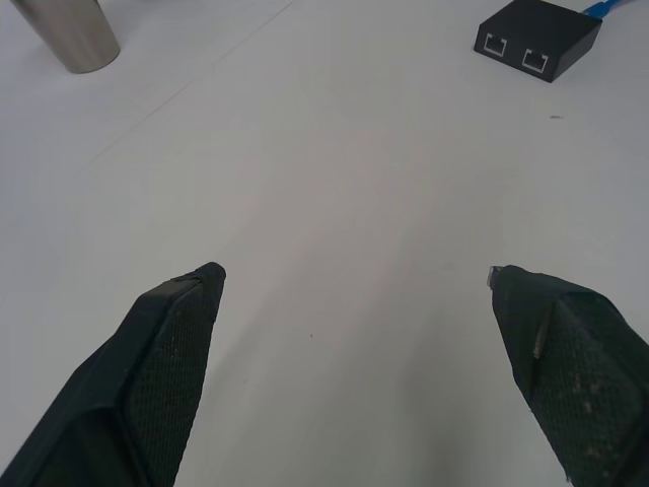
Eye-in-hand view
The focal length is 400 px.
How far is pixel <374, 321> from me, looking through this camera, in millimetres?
about 164 mm
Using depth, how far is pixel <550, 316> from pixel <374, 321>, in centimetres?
about 9.5 cm
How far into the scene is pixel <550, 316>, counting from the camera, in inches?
about 2.9 in
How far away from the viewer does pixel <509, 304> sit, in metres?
about 0.089 m
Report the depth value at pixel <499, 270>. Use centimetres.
about 9.5 cm
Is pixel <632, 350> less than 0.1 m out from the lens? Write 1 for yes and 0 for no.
1
